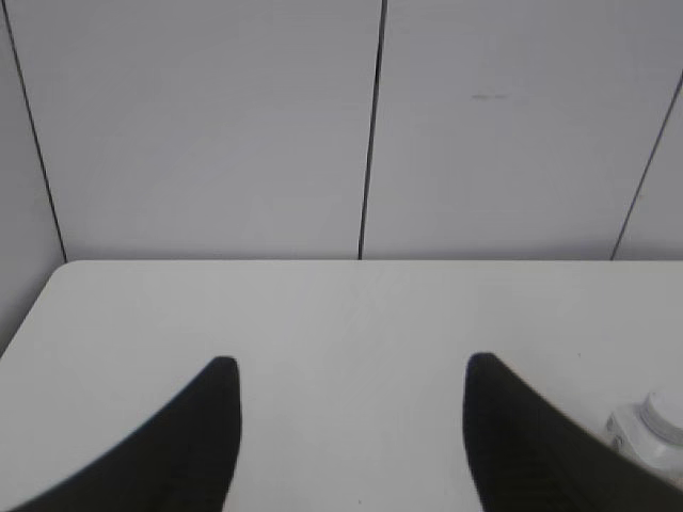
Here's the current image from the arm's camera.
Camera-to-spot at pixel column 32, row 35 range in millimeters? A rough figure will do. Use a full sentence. Measured from the camera, the spot at pixel column 32, row 35 is 570 millimeters away.
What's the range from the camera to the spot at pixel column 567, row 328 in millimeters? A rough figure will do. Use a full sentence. From the lens, the spot at pixel column 567, row 328 is about 602 millimeters away.
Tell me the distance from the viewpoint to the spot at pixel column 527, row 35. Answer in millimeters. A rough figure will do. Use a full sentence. By my estimate, the spot at pixel column 527, row 35 is 591 millimeters from the camera.
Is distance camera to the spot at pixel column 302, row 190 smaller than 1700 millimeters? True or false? True
